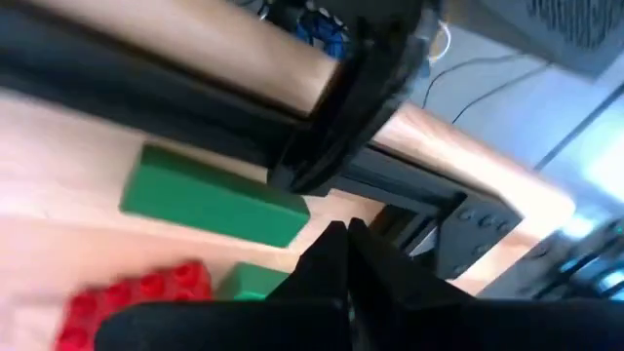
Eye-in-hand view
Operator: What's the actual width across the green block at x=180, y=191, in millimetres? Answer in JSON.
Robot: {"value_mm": 25}
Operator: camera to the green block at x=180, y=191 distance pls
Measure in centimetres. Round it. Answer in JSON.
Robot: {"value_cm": 12}
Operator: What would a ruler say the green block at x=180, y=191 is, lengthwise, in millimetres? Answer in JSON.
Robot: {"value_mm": 72}
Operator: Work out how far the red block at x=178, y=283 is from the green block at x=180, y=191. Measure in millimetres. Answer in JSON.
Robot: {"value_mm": 58}
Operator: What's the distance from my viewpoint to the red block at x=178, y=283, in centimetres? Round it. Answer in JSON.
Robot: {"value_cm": 15}
